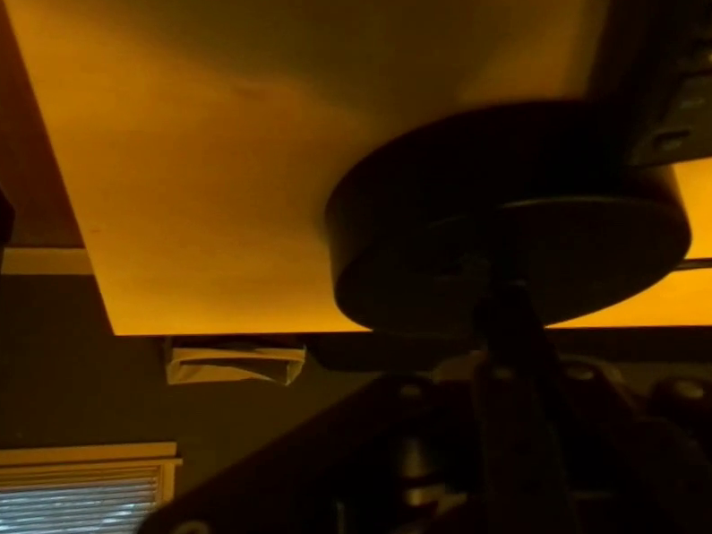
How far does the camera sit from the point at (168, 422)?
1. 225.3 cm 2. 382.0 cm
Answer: 1. 225.3 cm
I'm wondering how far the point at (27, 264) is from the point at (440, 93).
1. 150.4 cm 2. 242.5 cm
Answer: 2. 242.5 cm
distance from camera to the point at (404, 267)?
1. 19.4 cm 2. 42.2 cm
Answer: 1. 19.4 cm
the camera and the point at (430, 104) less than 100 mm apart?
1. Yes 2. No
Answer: 2. No
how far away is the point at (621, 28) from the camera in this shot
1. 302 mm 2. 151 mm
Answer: 2. 151 mm
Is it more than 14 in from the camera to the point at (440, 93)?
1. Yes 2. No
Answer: 2. No
